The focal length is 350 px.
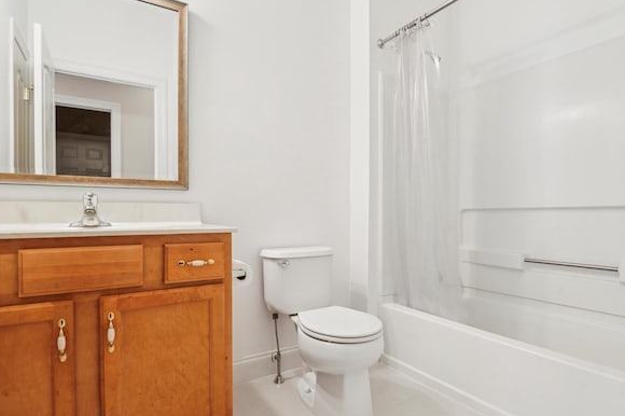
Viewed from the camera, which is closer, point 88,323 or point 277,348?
point 88,323

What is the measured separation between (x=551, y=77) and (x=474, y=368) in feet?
5.38

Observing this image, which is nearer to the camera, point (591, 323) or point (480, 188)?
point (591, 323)

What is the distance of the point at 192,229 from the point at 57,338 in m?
0.50

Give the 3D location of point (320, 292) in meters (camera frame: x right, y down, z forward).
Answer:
(0.04, 0.46, 1.90)

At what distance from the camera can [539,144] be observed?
2.09 meters

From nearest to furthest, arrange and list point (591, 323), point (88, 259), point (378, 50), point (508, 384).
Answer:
point (88, 259) → point (508, 384) → point (591, 323) → point (378, 50)

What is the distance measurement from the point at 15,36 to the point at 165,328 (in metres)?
1.28

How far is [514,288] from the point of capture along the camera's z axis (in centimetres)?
217

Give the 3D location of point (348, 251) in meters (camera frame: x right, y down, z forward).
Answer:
(0.23, 0.28, 2.27)

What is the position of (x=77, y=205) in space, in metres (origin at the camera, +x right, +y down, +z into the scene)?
(-0.98, -0.01, 1.44)

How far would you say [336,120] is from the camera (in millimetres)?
2235

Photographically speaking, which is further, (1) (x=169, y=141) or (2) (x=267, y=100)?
(2) (x=267, y=100)

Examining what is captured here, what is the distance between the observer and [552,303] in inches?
78.9

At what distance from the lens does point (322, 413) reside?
1.54m

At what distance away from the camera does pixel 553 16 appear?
81.3 inches

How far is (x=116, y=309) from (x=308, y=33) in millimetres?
1792

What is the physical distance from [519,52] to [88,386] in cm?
270

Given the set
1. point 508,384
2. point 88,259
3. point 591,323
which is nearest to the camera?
point 88,259

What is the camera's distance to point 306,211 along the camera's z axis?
209 centimetres

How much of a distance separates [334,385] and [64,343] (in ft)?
3.40

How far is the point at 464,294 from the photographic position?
7.82 feet

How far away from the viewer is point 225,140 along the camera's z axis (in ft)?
5.98
